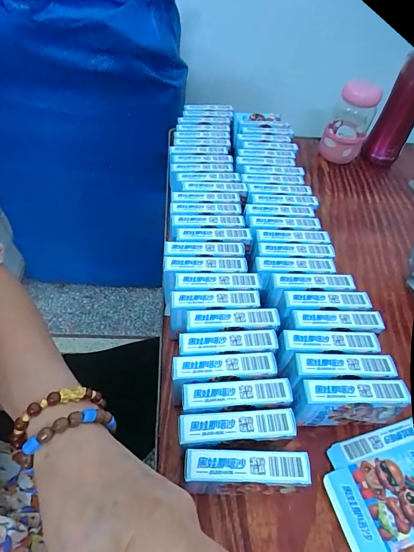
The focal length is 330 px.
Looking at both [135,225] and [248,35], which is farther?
[135,225]

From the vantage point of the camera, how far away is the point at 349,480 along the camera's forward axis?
289 millimetres

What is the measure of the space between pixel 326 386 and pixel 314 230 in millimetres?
202

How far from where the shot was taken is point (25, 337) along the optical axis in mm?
252

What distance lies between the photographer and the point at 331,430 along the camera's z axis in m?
0.320

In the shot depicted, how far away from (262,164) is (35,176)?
2.052ft

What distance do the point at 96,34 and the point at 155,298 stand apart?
0.813 meters

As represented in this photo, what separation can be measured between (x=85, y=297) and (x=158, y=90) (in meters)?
0.752

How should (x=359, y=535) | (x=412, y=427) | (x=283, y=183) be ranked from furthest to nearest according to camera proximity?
(x=283, y=183), (x=412, y=427), (x=359, y=535)

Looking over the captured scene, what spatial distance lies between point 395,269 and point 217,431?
365 mm

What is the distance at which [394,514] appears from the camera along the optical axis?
0.910 feet

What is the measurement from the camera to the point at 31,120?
704 millimetres

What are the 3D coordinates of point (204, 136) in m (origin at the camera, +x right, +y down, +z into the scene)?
(-0.004, -0.235, 0.547)

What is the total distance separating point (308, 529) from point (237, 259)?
0.253 metres

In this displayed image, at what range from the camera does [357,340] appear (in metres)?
0.313

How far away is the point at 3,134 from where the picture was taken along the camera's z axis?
0.748 metres

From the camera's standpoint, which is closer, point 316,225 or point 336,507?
point 336,507

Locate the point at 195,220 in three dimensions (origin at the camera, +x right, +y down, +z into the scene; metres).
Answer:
(-0.014, -0.069, 0.405)

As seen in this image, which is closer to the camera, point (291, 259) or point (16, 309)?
point (16, 309)

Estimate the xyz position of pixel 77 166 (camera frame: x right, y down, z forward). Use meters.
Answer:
(-0.322, -0.272, 0.812)

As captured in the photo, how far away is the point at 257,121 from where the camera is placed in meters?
0.591

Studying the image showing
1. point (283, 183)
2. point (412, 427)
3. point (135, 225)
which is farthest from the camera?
point (135, 225)

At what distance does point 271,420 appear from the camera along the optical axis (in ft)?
0.848
